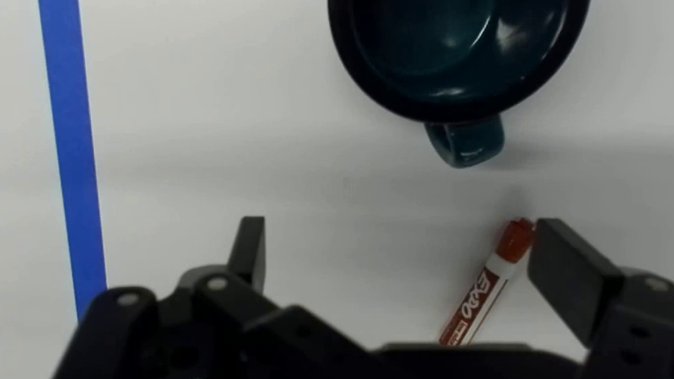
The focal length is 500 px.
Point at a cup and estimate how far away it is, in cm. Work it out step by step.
Location: (454, 96)
Opposite edges: (336, 51), (570, 51)
Size in pixels = 570 - 336 = 234 px
True size ≈ 9.9 cm
Depth = focal length · true size / size in pixels = 500 · 9.9 / 234 = 21.2 cm
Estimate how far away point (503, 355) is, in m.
0.094
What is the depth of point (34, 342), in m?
0.361
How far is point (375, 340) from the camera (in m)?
0.350
